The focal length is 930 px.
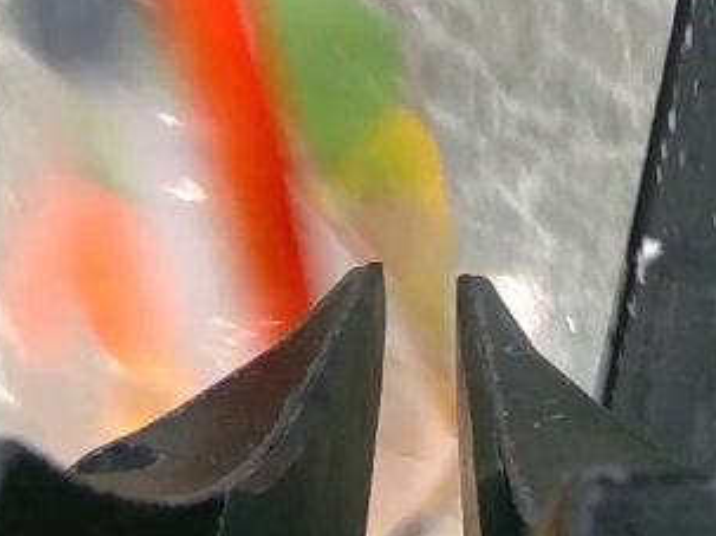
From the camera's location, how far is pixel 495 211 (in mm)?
396

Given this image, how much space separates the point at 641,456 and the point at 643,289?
0.338 metres

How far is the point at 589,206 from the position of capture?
39.7 centimetres

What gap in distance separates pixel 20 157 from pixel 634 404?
28.0 cm

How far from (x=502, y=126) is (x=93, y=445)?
8.50 inches

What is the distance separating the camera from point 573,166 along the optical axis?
1.297ft

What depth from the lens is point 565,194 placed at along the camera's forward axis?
396 millimetres

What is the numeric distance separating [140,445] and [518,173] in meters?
0.330

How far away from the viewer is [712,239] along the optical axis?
39.7 cm

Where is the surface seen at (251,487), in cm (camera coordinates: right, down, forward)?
(-0.7, 1.6, 6.9)

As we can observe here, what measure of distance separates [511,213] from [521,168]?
2.0 centimetres

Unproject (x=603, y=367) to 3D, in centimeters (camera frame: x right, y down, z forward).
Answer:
(10.8, 4.4, 40.4)

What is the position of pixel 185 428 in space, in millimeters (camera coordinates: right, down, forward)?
(-15, 14, 87)

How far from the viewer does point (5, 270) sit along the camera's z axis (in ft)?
1.288

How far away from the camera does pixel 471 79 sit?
0.391m

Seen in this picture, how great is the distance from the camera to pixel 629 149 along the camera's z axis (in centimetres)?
39.5

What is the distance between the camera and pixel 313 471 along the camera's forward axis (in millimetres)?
84

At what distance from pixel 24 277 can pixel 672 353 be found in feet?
0.905
